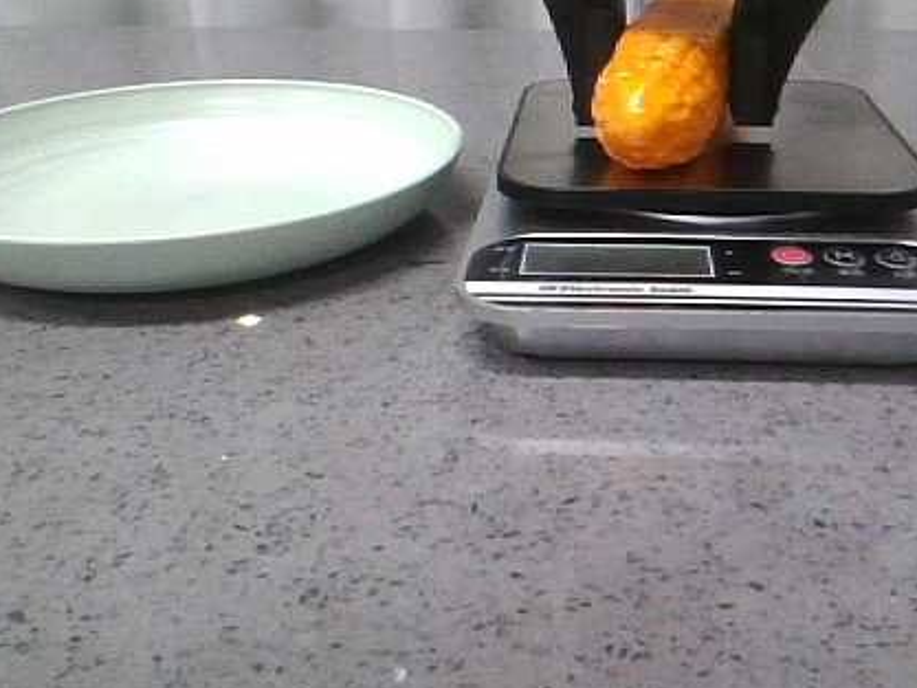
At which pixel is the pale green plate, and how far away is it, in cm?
(51, 194), 42.5 cm
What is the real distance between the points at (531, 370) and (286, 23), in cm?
57.7
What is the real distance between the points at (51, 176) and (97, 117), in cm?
3.8
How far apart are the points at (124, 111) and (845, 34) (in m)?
0.544
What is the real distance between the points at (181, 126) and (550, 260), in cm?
23.6
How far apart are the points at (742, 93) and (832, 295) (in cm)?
10.3
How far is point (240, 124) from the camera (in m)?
0.479
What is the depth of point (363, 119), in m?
0.466
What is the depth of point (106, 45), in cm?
80.1
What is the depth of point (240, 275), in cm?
31.9
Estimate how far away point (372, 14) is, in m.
0.820
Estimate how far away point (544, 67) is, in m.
0.797
